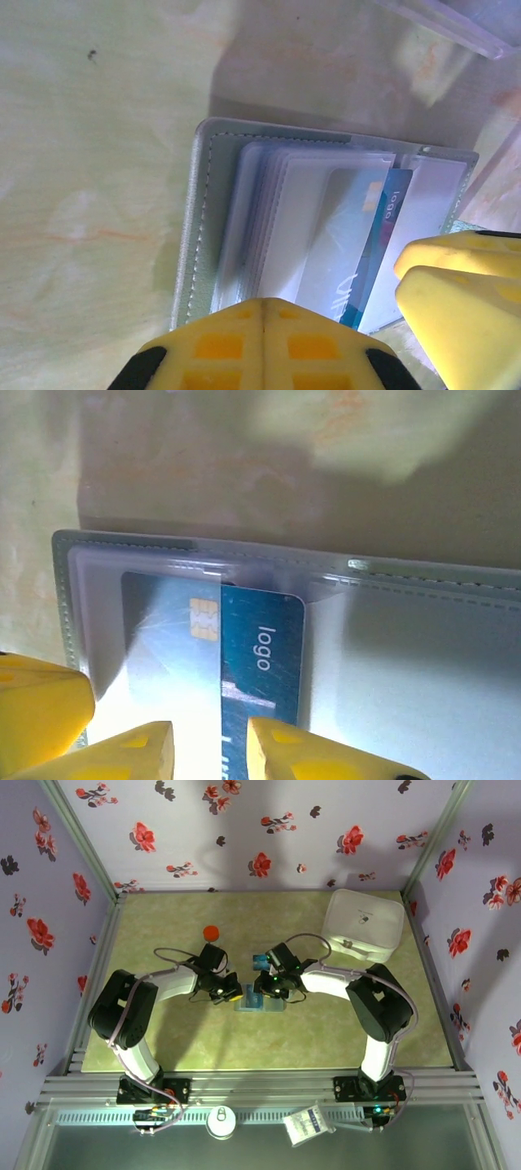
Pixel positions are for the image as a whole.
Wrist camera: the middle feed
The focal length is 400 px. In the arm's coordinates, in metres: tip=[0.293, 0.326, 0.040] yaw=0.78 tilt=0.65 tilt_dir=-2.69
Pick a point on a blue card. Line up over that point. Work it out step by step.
Blue card: at (260, 633)
Going straight down, the gripper lands at: (241, 711)
Gap right in the image ~ 0.005 m
Gap up in the image ~ 0.022 m
Image right, in the arm's axes = (cos(yaw), sin(yaw)) = (cos(0.78), sin(0.78)) = (0.711, 0.703)
Image up, in the arm's axes = (-sin(yaw), cos(yaw)) = (-0.703, 0.711)
Move = gap right * image right + gap up * image up = 0.005 * (0.711, 0.703) + 0.022 * (-0.703, 0.711) = (-0.012, 0.019) m
Goal = tip + move = (0.293, 0.326) + (-0.012, 0.019) = (0.281, 0.345) m
Length of the move = sqrt((-0.012)**2 + 0.019**2) = 0.022 m
Lined up before moving (within 0.02 m)? 0.022 >= 0.02, so no
